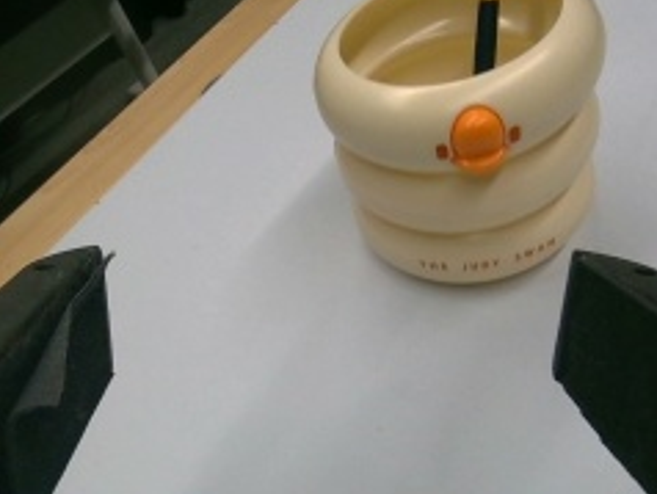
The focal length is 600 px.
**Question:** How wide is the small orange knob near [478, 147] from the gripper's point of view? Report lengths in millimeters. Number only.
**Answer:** 16

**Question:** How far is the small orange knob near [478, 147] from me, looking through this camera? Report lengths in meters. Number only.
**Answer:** 0.189

